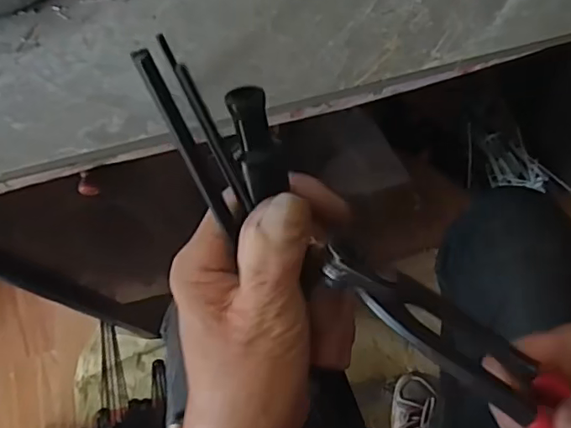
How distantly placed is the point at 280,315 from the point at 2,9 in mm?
336

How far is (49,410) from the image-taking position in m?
1.150

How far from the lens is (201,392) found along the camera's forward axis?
9.06 inches

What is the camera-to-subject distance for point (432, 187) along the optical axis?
119.0 cm

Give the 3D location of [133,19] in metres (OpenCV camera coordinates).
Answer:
(-0.102, -0.136, 0.406)

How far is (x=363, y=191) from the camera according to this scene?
114.0 centimetres

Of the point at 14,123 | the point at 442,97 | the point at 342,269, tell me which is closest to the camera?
the point at 342,269

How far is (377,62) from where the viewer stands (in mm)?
365

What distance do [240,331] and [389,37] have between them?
0.246 m

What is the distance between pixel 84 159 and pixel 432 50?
0.239 m

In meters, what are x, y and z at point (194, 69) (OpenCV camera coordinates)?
(-0.058, -0.097, 0.382)

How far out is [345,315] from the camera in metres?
0.244

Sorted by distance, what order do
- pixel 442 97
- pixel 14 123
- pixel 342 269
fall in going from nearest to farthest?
1. pixel 342 269
2. pixel 14 123
3. pixel 442 97

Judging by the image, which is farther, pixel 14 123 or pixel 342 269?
pixel 14 123

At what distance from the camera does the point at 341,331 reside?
9.61 inches

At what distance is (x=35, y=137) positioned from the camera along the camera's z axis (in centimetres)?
38.2

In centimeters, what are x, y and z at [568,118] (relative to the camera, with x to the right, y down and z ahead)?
(51.9, -17.4, 93.7)

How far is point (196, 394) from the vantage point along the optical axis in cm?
23.2

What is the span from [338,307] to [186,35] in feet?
0.793

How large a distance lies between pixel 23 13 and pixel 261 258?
1.065 ft

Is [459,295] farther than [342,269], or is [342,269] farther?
[459,295]

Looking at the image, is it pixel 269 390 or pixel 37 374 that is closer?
pixel 269 390

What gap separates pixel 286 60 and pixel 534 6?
0.179 metres
